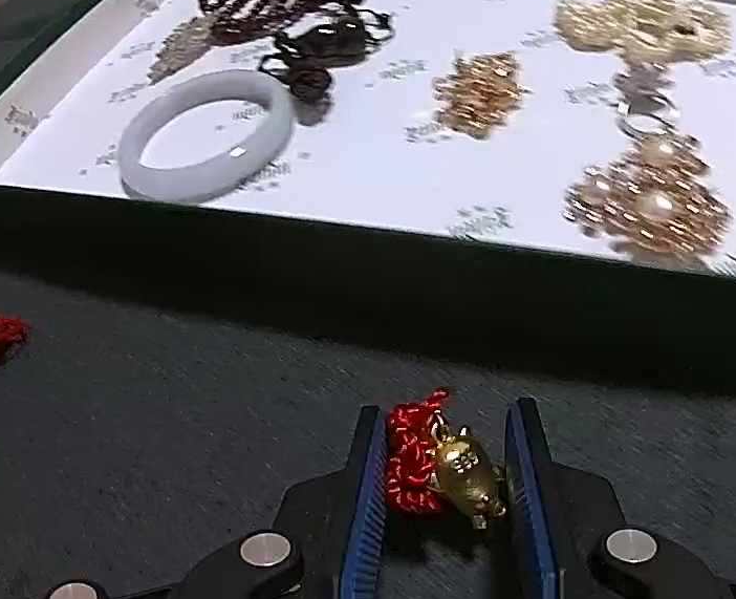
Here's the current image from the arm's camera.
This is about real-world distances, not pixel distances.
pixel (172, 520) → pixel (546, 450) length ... 93 mm
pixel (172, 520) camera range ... 144 mm
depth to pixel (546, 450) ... 99 mm
